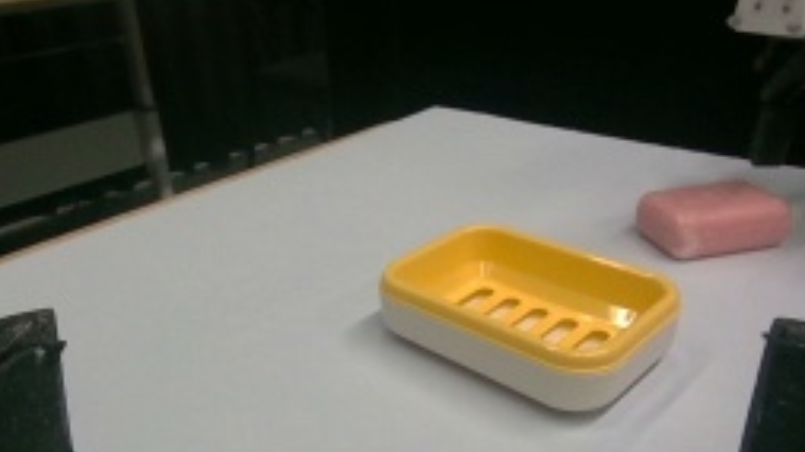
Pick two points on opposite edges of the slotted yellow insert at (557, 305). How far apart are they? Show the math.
Physical size ≈ 13.2 cm
Edges: (405, 258), (657, 337)
Apparent size = sqrt((657 - 405)^2 + (337 - 258)^2) = 264 px
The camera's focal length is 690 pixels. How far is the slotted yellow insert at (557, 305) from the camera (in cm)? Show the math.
Distance from the camera = focal length * physical size / apparent size = 690 * 13.2 / 264 = 34.5 cm
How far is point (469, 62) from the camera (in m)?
1.033
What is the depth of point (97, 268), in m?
0.475
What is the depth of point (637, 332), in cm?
30.0
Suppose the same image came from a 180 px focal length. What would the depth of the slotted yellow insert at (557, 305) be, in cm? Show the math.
Distance from the camera = focal length * physical size / apparent size = 180 * 13.2 / 264 = 9.0 cm
